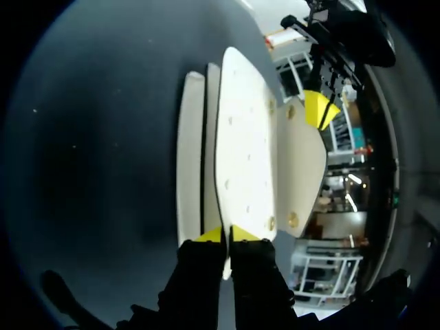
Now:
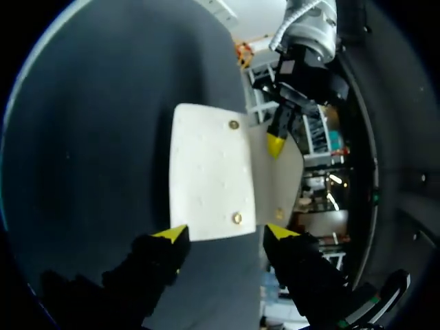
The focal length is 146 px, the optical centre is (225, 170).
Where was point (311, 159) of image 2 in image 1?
[334, 156]
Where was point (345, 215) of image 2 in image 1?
[363, 217]
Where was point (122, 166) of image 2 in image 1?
[116, 126]
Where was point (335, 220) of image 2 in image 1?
[353, 222]
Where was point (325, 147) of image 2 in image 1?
[349, 144]
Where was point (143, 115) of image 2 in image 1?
[162, 61]
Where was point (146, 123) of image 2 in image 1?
[167, 71]
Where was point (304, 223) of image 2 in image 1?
[323, 224]
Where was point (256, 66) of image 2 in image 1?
[277, 60]
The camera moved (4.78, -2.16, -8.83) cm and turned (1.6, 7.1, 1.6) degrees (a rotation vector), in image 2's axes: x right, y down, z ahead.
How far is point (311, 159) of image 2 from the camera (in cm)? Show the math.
Same point in image 1: (334, 156)
Lens distortion: too large to triangulate
Estimated depth ≈ 232.2 cm
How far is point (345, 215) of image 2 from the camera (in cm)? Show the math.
Same point in image 1: (363, 217)
Lens distortion: too large to triangulate
Estimated depth ≈ 306.6 cm
